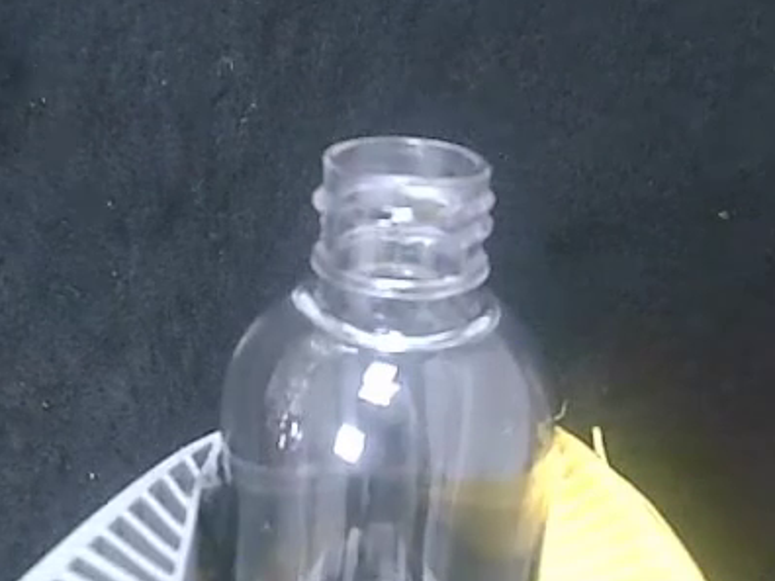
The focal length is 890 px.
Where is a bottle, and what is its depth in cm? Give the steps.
Position in the image: (386, 415)
Opposite edges: (231, 477), (527, 477)
Apparent size = 527 − 231 = 296 px
Actual size ≈ 3.6 cm
Distance = focal length × actual size / apparent size = 890 × 3.6 / 296 = 10.8 cm
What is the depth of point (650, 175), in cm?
19.0
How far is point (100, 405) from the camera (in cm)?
17.7
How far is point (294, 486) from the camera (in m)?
0.104
